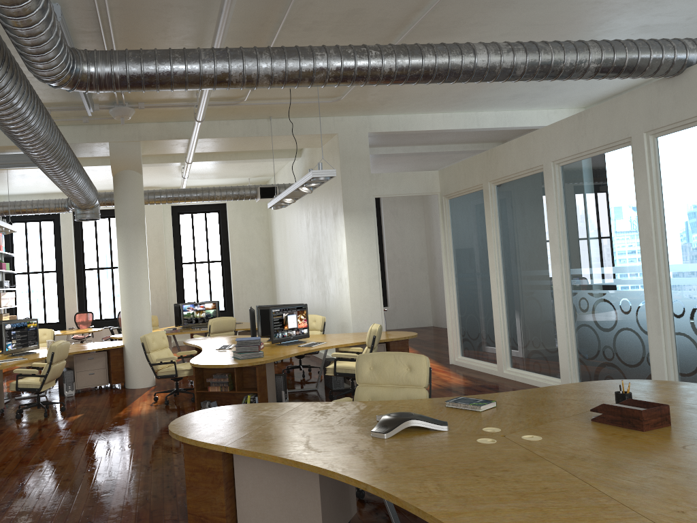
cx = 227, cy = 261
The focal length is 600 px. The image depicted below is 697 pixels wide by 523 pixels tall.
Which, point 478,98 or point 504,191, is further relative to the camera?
point 478,98

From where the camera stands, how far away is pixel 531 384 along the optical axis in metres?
8.36

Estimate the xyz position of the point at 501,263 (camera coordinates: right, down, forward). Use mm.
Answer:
(4081, 25, 9010)

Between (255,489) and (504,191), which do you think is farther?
(504,191)

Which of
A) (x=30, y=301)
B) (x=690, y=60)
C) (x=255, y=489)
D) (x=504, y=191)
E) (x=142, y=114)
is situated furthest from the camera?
(x=30, y=301)

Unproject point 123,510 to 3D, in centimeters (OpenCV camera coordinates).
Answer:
(-80, 191, 463)

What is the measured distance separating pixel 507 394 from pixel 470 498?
220cm

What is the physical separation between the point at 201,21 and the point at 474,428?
4788 mm

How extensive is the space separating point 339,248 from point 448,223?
1903 mm

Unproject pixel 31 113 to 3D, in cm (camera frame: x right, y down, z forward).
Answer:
(-189, -143, 582)

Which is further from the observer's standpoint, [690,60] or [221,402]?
[221,402]

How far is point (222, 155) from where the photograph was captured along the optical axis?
1294cm

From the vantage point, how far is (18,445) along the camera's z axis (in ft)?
22.5

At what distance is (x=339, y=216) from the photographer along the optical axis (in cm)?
1065

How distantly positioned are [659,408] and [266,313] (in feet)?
20.8

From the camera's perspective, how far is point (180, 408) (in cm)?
833

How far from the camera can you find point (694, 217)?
5763 millimetres

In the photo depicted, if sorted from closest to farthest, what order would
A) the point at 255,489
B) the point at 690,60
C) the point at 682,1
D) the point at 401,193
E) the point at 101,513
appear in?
the point at 255,489
the point at 101,513
the point at 690,60
the point at 682,1
the point at 401,193

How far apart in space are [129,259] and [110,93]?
2.93 meters

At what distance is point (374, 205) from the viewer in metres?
10.5

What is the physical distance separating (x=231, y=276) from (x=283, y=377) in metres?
9.37

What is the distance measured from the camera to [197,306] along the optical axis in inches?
513

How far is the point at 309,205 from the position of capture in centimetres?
1268
